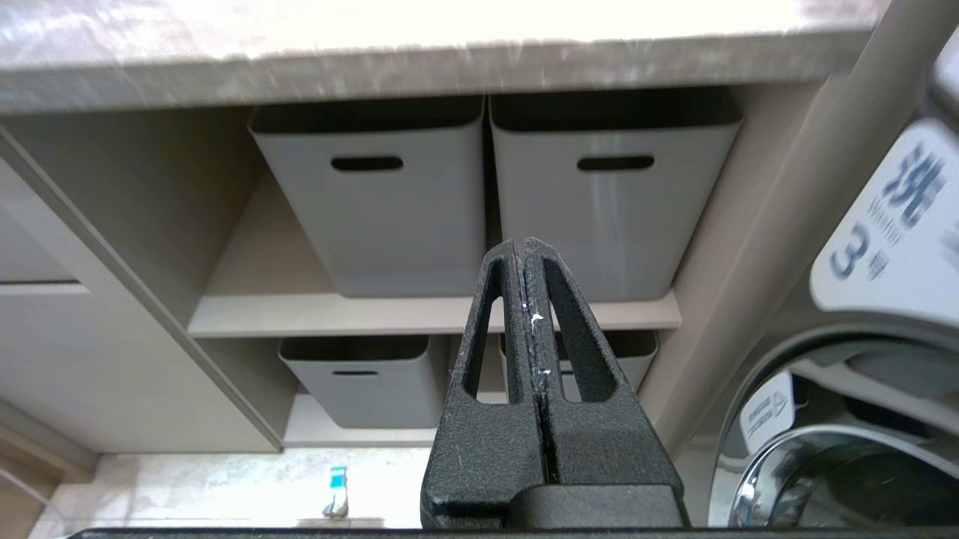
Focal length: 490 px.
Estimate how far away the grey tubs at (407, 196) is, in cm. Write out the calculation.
Real size ≈ 23.3 cm
Endpoints: (288, 200), (484, 195)
Size in pixels = √((484 - 288)² + (200 - 195)²) = 196 px
Depth = focal length × real size / size in pixels = 490 × 23.3 / 196 = 58.2 cm
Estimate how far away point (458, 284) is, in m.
0.704
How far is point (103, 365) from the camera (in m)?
0.758
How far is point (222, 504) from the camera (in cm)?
97.5
